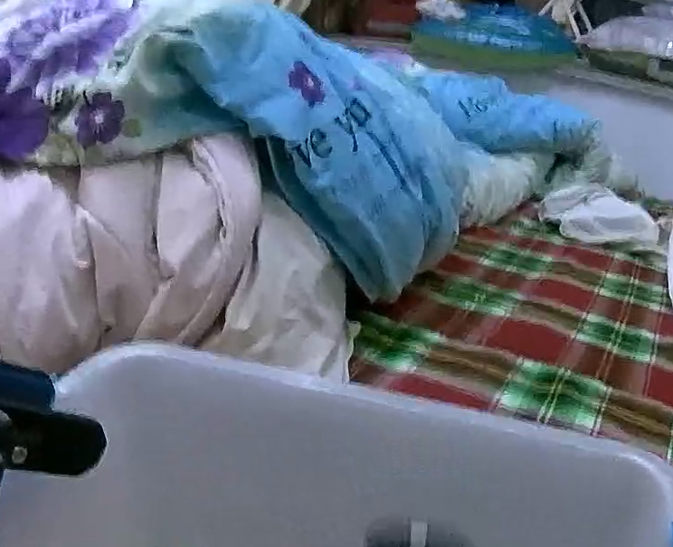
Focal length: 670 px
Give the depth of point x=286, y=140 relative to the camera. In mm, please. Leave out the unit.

519

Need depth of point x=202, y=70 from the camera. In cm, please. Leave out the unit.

50

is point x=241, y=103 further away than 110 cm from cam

No

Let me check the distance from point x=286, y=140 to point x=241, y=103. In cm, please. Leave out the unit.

5

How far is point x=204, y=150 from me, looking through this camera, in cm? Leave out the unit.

52

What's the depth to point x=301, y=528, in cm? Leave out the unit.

31

